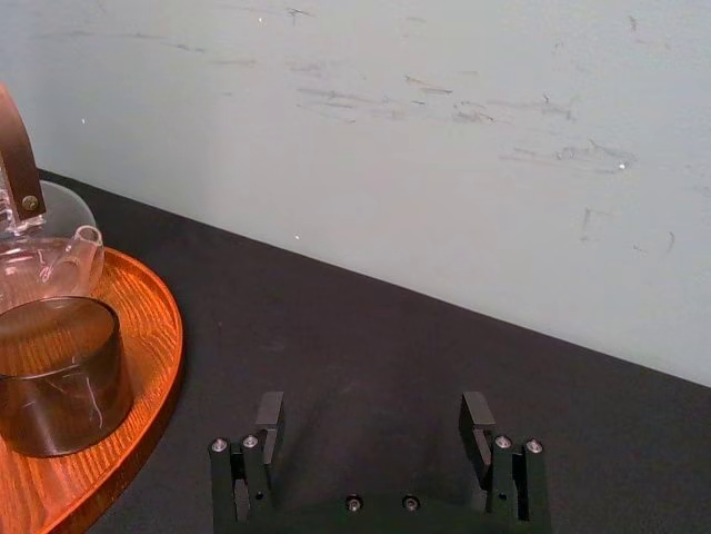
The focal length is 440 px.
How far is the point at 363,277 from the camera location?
0.432 metres

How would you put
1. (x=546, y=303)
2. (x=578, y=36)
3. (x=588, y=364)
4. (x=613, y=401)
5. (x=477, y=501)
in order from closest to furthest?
(x=477, y=501) < (x=578, y=36) < (x=613, y=401) < (x=588, y=364) < (x=546, y=303)

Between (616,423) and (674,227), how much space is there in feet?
0.491

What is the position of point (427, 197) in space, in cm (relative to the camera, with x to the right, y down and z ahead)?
(6.0, -6.7, 38.4)

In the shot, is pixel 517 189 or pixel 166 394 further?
pixel 517 189

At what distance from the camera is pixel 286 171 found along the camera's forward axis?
42.8cm

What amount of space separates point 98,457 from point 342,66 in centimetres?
32.8

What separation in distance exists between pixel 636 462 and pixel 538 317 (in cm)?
14.0

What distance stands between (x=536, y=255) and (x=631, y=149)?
0.340ft

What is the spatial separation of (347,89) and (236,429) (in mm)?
281

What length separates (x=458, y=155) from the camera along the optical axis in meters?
0.359

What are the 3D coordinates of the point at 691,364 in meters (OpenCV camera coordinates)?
(0.273, 0.074, 0.354)

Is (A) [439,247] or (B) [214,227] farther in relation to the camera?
(B) [214,227]

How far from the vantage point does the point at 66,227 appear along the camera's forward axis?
30.1 centimetres

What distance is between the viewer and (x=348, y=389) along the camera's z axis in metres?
0.301

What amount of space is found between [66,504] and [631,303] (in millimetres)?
401

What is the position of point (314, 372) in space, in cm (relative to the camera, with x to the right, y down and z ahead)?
(-3.1, 7.0, 31.2)

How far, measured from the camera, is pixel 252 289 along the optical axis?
39.0 centimetres

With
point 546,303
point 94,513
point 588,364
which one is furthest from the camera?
point 546,303

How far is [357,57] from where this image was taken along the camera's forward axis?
0.357 m

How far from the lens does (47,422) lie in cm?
21.5

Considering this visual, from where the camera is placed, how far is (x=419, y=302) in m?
0.406

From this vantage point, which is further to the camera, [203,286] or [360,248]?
[360,248]
